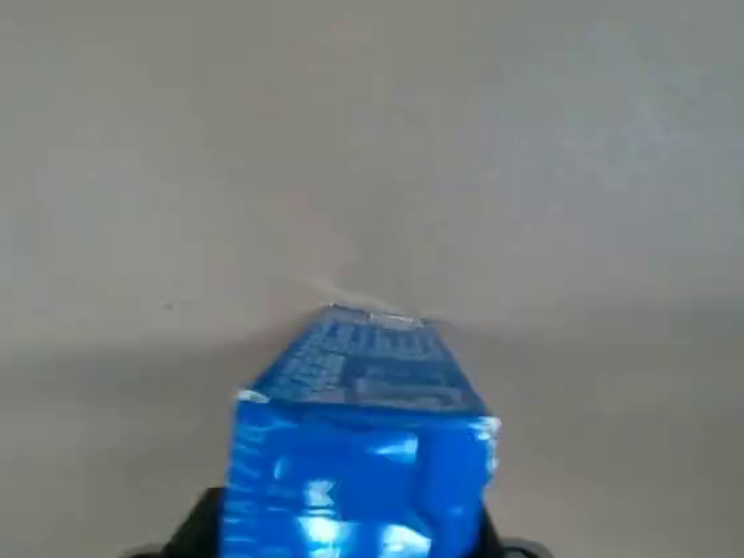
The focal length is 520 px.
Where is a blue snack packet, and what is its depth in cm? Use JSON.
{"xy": [365, 440], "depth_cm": 10.1}
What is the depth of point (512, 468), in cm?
28.7
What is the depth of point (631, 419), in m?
0.285
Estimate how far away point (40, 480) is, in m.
0.283
